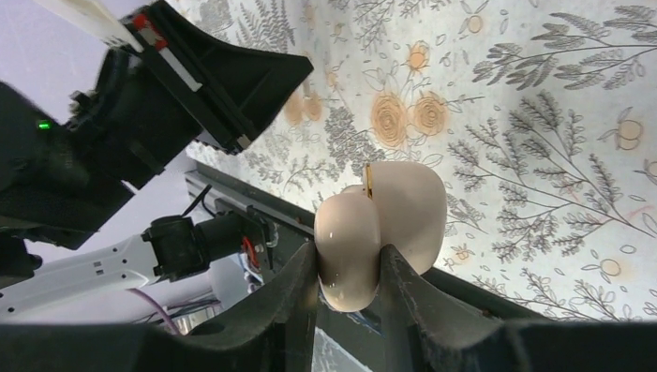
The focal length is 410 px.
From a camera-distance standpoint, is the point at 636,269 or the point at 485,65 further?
the point at 485,65

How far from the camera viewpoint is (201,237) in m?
0.595

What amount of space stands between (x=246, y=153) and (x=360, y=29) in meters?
0.297

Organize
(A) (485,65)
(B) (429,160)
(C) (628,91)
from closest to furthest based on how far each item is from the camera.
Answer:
1. (C) (628,91)
2. (A) (485,65)
3. (B) (429,160)

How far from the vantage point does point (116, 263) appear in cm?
50.1

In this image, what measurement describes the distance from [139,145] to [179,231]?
13.62 inches

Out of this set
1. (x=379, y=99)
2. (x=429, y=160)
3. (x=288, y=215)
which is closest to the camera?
(x=429, y=160)

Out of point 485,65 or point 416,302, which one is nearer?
point 416,302

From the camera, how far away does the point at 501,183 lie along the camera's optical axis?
235 mm

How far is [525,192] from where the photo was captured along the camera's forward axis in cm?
22.4

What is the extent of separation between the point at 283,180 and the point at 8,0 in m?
0.576

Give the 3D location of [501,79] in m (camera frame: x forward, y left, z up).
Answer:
(0.220, -0.096, 0.059)

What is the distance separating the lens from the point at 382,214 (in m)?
0.142

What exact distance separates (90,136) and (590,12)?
260 mm

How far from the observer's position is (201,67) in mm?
251

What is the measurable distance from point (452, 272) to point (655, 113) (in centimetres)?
16.3

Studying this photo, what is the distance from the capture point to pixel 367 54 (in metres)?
0.306

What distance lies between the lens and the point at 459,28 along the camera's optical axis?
0.768 feet

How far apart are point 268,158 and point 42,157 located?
333 mm

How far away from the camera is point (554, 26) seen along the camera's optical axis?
190mm

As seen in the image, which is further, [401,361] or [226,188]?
[226,188]

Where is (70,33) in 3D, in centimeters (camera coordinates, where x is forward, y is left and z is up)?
(73.2, 44.7, 26.5)

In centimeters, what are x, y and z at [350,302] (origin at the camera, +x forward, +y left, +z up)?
(14.1, -0.8, -4.1)
